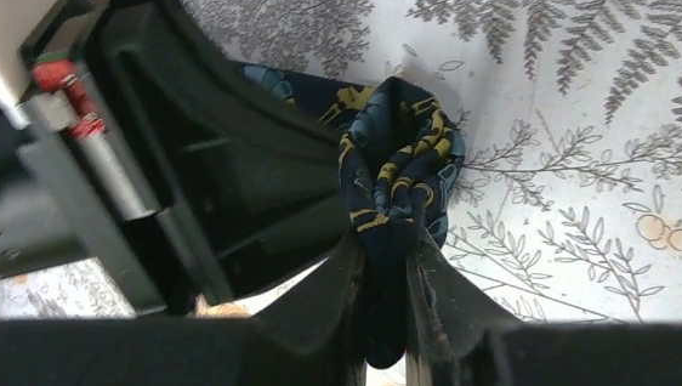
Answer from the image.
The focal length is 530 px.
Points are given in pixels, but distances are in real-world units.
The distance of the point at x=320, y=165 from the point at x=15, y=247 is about 92 millimeters.
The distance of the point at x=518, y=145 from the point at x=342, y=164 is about 72 millimeters.
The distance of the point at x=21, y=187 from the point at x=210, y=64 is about 63 millimeters.
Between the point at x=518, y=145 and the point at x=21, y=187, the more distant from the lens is the point at x=518, y=145.
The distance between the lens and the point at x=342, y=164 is 160 millimeters.
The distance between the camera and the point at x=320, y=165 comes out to 174 millimeters.
